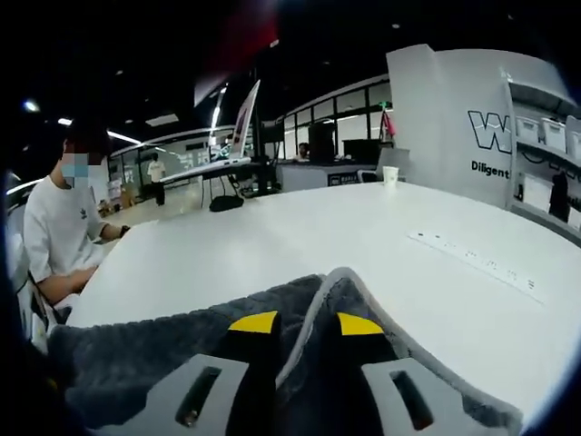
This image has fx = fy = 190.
How far is pixel (145, 137) from me, looking through this camera?
roughly 374.8 cm
Looking at this photo, what's the depth of the white desk seen at (300, 245)?
roughly 28.7 cm
Pixel (307, 187) and pixel (349, 216): which of them is farther from the lens?
pixel (307, 187)
What's the distance to pixel (296, 391) from the camera position?
roughly 8.2 cm
does pixel (153, 327) sit further than 5 cm away from the lens
Answer yes or no.
yes
